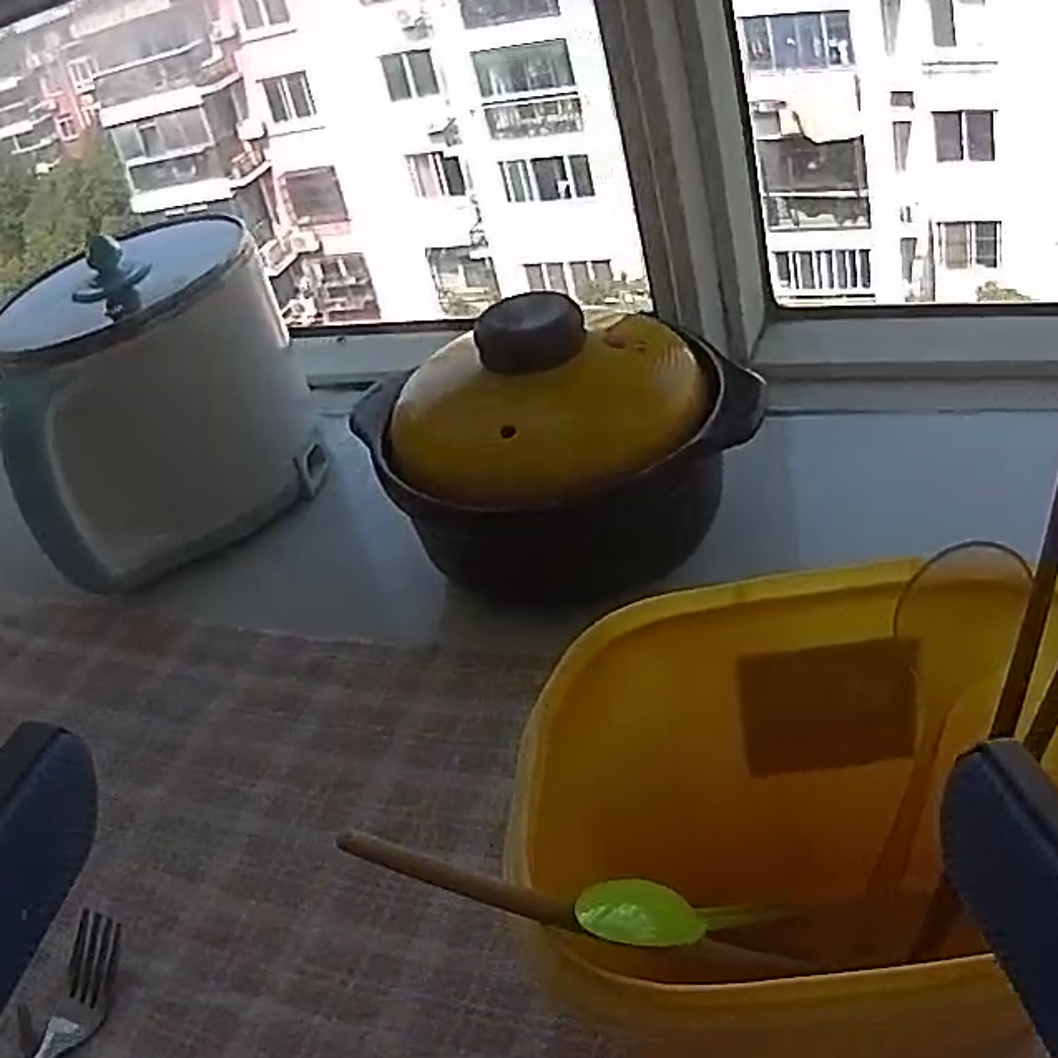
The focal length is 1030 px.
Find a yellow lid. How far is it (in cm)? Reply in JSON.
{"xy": [543, 407], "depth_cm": 43.4}
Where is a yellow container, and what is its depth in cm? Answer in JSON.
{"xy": [635, 783], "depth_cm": 26.5}
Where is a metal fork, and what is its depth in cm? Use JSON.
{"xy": [100, 939], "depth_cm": 35.1}
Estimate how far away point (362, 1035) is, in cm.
30.4
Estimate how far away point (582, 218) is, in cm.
61.3
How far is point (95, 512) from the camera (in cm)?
50.2
